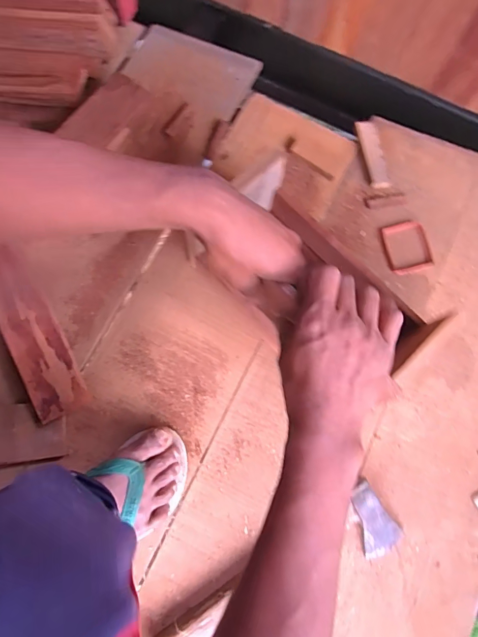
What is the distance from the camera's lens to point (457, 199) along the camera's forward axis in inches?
23.92

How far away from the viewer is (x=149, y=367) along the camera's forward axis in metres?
0.542

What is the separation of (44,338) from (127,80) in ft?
1.279

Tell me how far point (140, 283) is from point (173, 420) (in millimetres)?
197

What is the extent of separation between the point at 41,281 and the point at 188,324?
0.210 metres

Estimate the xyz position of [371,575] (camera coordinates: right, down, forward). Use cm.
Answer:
(16.5, 32.0, 49.5)

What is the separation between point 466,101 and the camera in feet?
2.042

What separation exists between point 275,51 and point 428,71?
276 mm

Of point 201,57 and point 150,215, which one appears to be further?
point 201,57

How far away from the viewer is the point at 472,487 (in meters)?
0.517

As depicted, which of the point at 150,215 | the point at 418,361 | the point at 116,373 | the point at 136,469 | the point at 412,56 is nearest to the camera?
the point at 150,215

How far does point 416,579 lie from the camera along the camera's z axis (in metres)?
0.494

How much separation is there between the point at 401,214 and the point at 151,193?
1.469 feet

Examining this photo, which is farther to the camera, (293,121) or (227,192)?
(293,121)

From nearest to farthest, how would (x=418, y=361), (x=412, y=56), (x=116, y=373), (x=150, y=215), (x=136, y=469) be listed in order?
(x=150, y=215), (x=418, y=361), (x=136, y=469), (x=116, y=373), (x=412, y=56)

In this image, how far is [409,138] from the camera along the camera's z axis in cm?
63.4

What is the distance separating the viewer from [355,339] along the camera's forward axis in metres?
0.311

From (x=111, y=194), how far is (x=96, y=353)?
31.6 centimetres

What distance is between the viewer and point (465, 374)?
551 millimetres

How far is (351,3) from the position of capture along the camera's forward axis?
1.911 ft

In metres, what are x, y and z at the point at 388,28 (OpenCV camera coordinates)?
(0.220, -0.429, 0.587)

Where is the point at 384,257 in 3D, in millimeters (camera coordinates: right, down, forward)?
(214, -90, 587)

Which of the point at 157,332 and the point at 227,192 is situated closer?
the point at 227,192
